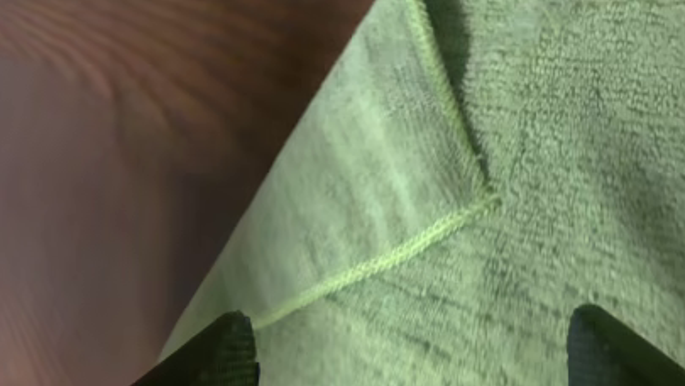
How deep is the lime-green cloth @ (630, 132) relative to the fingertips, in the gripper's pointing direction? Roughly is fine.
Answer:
0.06 meters
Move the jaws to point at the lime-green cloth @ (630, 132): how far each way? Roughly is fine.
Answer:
0.06 meters to the right and 0.02 meters up
